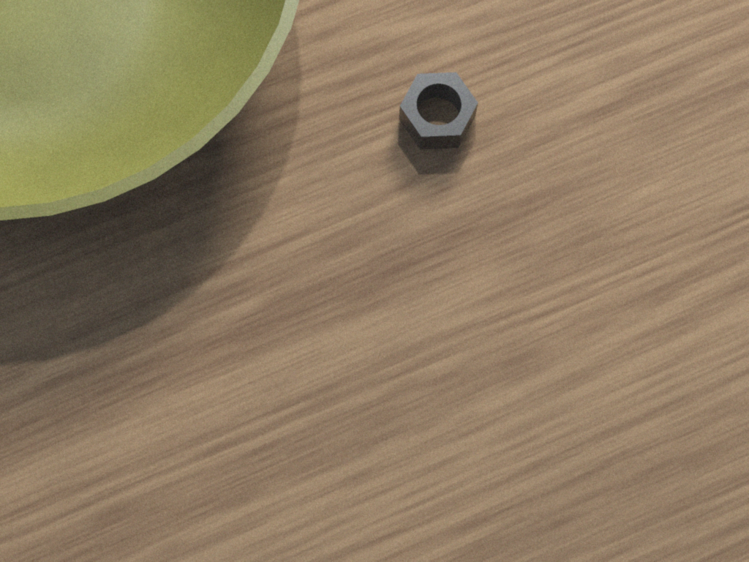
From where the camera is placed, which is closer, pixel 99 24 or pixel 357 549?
pixel 357 549

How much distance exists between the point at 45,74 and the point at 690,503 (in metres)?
0.181

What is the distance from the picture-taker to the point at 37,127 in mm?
393

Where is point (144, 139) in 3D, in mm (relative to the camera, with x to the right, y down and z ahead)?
(-53, -33, 382)

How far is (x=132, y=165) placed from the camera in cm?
37.3

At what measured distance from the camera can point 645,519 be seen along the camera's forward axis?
37.2 centimetres

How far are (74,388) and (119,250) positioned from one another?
34 millimetres

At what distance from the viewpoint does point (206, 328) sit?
38.4 centimetres

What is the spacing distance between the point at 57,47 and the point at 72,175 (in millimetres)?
40

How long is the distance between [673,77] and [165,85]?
12.3 centimetres

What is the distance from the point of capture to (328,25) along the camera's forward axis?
1.334ft

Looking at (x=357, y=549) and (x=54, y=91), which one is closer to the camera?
(x=357, y=549)

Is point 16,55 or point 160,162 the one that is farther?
point 16,55

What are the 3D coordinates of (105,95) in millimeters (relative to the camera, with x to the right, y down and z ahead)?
(-64, -44, 396)

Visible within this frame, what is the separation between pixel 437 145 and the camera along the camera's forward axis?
0.395 meters

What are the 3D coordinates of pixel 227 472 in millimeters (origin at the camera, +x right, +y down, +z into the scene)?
(-33, 43, 374)

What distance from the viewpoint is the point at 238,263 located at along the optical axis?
388mm

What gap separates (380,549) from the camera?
14.54 inches

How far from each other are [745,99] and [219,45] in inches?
5.01

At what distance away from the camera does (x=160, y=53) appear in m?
0.399

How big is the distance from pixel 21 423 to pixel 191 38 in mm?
100
